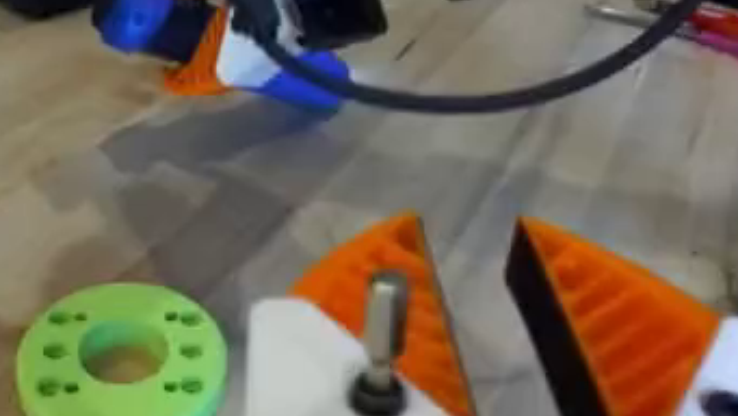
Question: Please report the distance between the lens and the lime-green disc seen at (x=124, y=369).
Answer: 34.2 centimeters

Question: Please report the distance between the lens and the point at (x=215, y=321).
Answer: 38.1 centimeters

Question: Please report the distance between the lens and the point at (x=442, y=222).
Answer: 48.1 centimeters

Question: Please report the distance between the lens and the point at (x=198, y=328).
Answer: 35.0 centimeters

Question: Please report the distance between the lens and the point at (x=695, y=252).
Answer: 50.3 centimeters

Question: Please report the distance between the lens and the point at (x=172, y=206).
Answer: 44.4 centimeters

